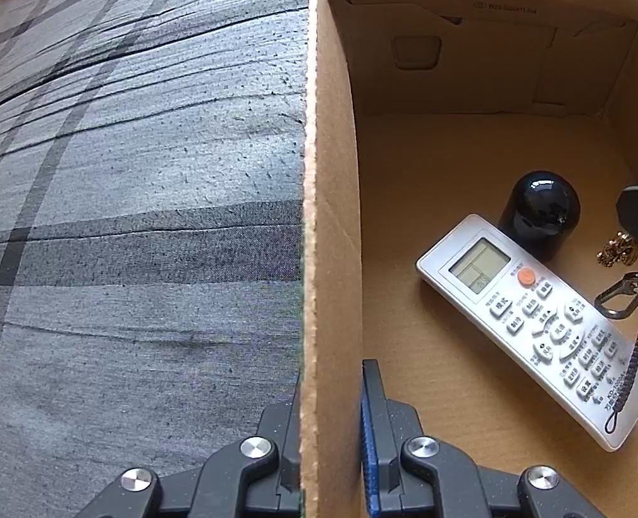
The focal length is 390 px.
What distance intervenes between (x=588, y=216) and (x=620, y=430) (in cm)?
13.0

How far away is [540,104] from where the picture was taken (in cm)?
22.8

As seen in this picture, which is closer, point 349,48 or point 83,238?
point 349,48

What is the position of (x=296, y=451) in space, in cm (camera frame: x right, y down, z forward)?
(-0.5, 4.1, 7.5)

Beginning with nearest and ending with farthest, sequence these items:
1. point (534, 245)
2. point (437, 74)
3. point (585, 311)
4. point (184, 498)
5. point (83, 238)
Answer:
point (184, 498)
point (585, 311)
point (534, 245)
point (437, 74)
point (83, 238)

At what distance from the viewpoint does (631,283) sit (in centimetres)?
12.9

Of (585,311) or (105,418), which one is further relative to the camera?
(105,418)

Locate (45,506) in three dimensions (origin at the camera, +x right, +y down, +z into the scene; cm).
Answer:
(-17.0, 14.8, 15.6)

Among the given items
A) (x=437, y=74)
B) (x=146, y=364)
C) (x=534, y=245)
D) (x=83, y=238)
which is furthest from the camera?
(x=83, y=238)

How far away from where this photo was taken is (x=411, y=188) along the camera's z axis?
0.720 ft

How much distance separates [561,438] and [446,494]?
0.429ft

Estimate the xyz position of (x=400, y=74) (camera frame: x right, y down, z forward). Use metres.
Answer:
(0.050, -0.116, 0.220)

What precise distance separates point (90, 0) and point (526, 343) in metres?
0.795

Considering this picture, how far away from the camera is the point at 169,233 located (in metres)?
0.235

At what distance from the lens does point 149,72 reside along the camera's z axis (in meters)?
0.338

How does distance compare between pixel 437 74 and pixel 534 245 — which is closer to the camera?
pixel 534 245

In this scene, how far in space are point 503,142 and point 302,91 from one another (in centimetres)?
15.2

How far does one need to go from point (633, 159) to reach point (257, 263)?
0.264 meters

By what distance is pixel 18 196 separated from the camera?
0.935 feet

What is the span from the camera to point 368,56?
209 millimetres

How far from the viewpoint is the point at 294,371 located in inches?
7.22

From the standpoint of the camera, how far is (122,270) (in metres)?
0.228

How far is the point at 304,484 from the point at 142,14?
578 millimetres
